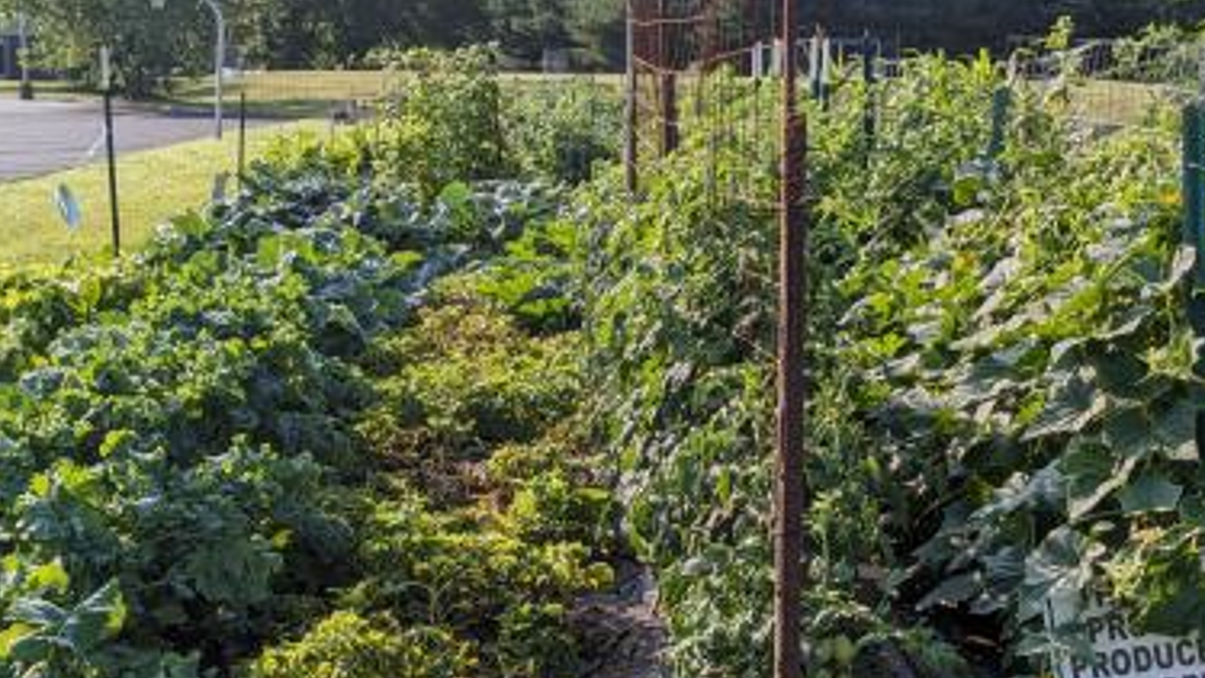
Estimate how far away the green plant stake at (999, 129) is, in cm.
638.3
